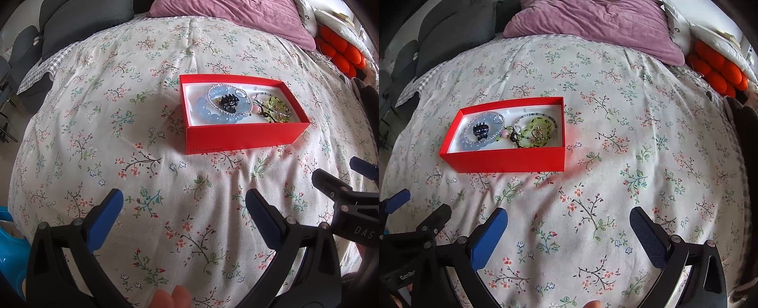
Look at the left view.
- How far into the scene is the floral bedspread at column 118, row 118, counting from the camera?
- 20.8 cm
- How far into the scene is the red box at column 239, row 139, counting from the camera?
- 16.5 cm
- How far into the scene is the point at column 266, row 60, counting from the camera?
- 28.8 cm
- How far into the scene is the point at column 75, row 163, counting from the camera?
- 17.4 cm
- How far into the scene is the point at column 103, row 47, counting from the camera?
- 33.2 cm
- How far into the scene is the point at column 168, row 187, counting from the camera?
- 16.6 cm
